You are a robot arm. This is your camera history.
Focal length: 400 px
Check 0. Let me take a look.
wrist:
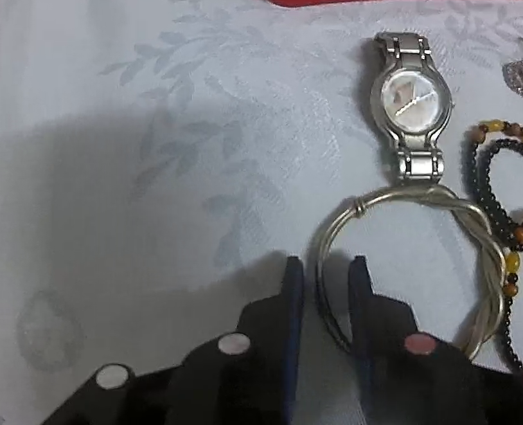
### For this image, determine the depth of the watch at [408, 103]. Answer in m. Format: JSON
{"result_m": 0.130}

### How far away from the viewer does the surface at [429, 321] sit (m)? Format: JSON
{"result_m": 0.118}

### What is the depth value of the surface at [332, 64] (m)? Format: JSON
{"result_m": 0.145}

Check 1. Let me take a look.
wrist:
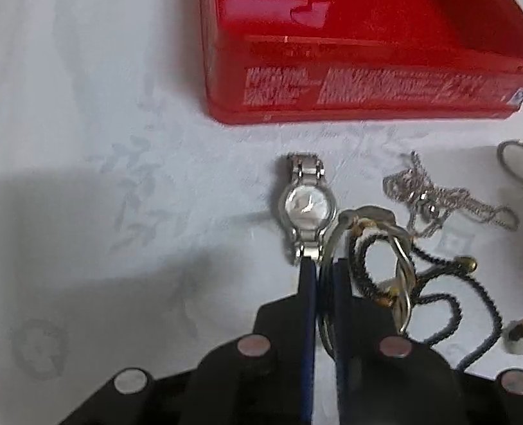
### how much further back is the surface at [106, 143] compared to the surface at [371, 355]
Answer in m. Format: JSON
{"result_m": 0.136}

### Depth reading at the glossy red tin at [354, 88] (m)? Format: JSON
{"result_m": 0.214}

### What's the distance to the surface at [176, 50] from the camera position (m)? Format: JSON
{"result_m": 0.249}

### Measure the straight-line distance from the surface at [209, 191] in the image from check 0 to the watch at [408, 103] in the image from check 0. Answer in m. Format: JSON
{"result_m": 0.077}

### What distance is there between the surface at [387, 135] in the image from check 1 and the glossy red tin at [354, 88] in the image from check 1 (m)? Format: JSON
{"result_m": 0.048}

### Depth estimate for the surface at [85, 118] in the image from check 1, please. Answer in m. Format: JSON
{"result_m": 0.220}

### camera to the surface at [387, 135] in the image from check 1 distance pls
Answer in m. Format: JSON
{"result_m": 0.246}

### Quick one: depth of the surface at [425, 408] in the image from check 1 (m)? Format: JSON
{"result_m": 0.061}

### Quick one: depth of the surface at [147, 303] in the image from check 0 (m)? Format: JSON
{"result_m": 0.127}

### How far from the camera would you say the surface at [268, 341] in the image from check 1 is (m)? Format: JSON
{"result_m": 0.084}

